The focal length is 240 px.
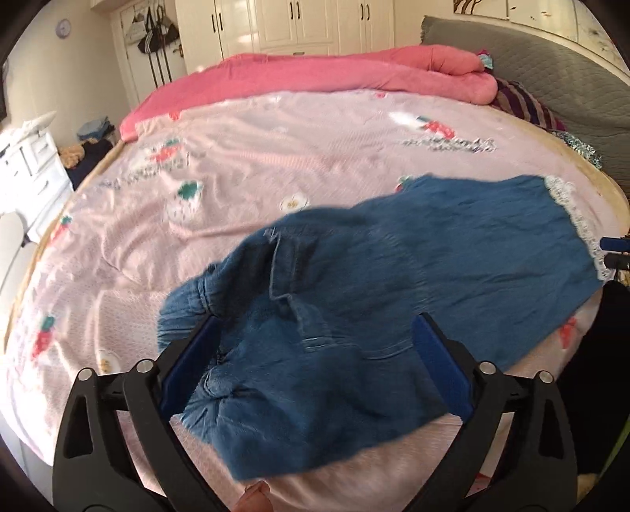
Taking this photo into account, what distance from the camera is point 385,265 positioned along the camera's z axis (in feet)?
0.576

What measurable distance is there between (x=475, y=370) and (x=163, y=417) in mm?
97

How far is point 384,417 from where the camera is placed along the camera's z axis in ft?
0.370

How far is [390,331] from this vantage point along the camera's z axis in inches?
5.86

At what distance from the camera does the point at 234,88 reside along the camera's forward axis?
1.903 feet

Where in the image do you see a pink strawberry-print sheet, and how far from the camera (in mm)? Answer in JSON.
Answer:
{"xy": [275, 157], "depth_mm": 335}

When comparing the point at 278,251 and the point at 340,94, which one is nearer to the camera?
the point at 278,251

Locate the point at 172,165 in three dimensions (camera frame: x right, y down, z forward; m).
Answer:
(-0.258, -0.157, 0.367)

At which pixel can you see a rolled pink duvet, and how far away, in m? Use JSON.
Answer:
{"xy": [335, 75], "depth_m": 0.591}

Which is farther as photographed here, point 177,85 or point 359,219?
point 177,85

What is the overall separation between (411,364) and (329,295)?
2.78 inches

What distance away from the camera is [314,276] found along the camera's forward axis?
0.159 m

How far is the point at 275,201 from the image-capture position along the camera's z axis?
275 millimetres

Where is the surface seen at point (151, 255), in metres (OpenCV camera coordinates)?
(-0.175, 0.005, 0.219)

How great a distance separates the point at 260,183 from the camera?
11.82 inches

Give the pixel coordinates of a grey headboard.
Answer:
[531, 71]

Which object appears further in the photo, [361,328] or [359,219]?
[359,219]

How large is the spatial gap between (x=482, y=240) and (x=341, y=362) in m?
0.188

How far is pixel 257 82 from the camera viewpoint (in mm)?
585

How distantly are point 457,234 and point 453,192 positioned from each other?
0.059 metres
